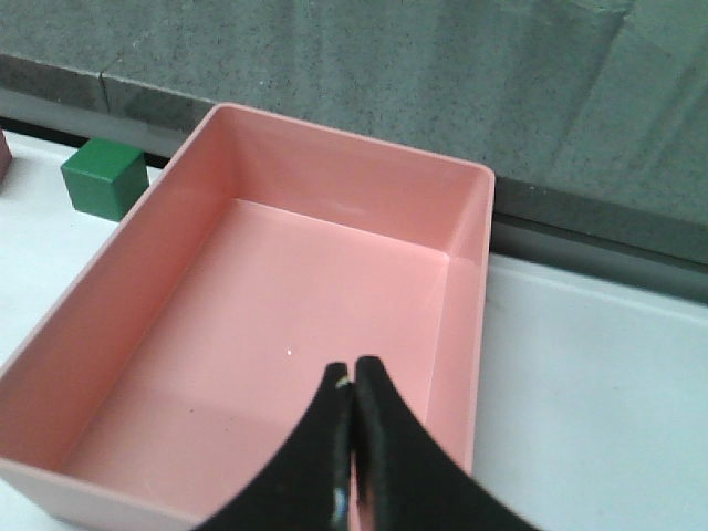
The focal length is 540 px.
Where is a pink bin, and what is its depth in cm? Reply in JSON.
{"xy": [291, 248], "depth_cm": 48.2}
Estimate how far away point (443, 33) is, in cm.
62.5
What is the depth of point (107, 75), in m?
0.469
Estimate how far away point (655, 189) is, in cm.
46.9
